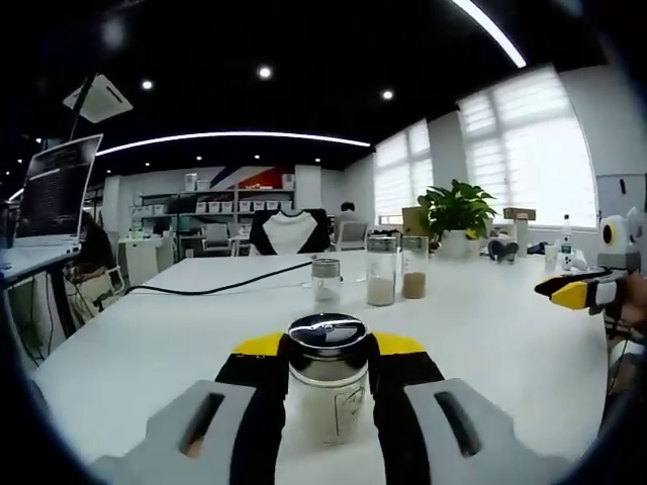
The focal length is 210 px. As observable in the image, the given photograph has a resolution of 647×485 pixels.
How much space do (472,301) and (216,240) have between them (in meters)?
4.43

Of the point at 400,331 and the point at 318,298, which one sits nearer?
the point at 400,331

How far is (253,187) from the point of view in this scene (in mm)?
4830

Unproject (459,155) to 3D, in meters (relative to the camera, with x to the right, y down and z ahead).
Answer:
(1.714, -1.139, 2.284)

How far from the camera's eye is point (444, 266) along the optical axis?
704 millimetres

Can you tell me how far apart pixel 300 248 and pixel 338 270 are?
876 millimetres

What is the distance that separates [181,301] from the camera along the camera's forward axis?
0.34 metres

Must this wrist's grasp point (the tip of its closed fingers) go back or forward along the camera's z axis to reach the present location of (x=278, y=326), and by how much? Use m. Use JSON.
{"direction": "forward", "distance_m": 0.160}

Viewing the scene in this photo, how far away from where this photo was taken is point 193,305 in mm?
330

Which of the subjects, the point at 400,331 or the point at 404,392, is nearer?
the point at 404,392

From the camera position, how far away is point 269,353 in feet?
0.27

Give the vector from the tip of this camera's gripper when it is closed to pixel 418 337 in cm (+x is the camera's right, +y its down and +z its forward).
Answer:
(11.7, 7.7, 11.7)

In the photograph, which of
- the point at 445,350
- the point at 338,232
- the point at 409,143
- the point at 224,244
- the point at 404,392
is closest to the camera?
the point at 404,392

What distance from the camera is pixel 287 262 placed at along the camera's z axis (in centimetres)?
87.5

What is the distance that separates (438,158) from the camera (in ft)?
8.70

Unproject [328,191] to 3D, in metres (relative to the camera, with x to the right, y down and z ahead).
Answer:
(-0.064, -1.305, 5.526)

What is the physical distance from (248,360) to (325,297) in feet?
0.83

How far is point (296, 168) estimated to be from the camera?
16.956 feet

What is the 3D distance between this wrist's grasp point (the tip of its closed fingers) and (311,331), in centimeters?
1.7

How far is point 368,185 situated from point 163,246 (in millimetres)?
4351

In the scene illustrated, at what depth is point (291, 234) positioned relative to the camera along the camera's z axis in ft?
4.00

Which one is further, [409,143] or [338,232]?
[409,143]

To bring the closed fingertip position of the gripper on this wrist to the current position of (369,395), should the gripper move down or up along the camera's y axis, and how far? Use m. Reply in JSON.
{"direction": "down", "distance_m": 0.084}

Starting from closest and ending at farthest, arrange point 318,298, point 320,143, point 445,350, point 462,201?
point 445,350
point 318,298
point 462,201
point 320,143

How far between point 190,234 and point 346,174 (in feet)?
14.19

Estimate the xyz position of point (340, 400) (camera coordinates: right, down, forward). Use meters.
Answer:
(0.005, 0.090, 0.095)

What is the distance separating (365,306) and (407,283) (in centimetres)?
10.1
